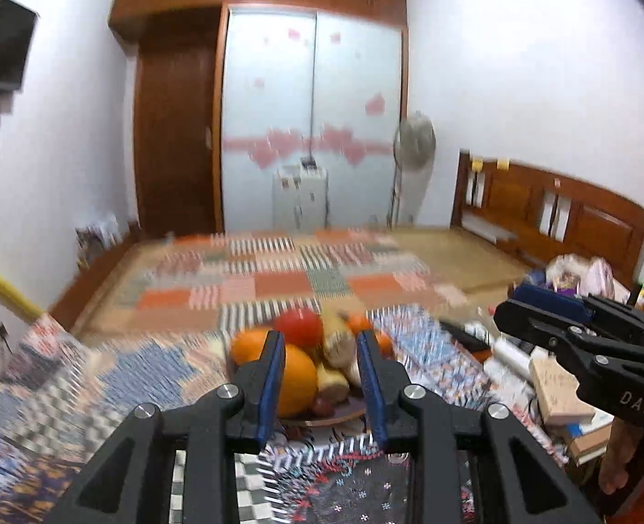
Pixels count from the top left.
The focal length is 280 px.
Depth-wise, which is further back, the spot at pixel (x=144, y=311) or the spot at pixel (x=514, y=210)?
(A) the spot at pixel (x=144, y=311)
(B) the spot at pixel (x=514, y=210)
B
State how much farther from the camera the spot at pixel (x=258, y=223) is than the spot at pixel (x=318, y=286).
(A) 7 feet
(B) 4 feet
B
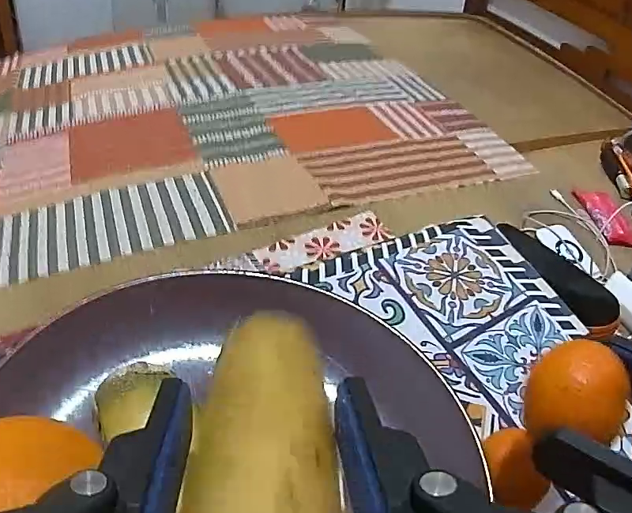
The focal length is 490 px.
Depth-wise, which is further back, the spot at pixel (x=184, y=395) or the spot at pixel (x=274, y=44)?
(A) the spot at pixel (x=274, y=44)
(B) the spot at pixel (x=184, y=395)
A
State how much farther from the camera the spot at pixel (x=547, y=82) is than the spot at pixel (x=306, y=287).
(A) 6 feet
(B) 3 feet
B
